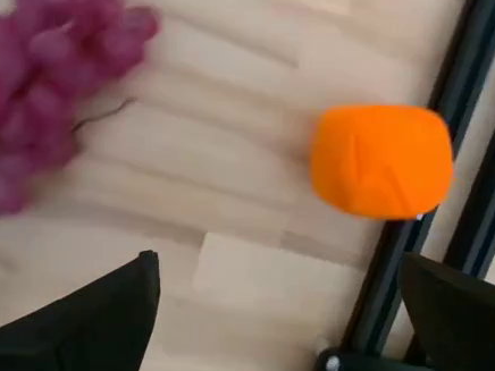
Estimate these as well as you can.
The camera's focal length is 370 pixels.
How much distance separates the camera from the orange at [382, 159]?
17.4cm
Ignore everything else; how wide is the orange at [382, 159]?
7.2cm
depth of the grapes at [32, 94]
15.9cm
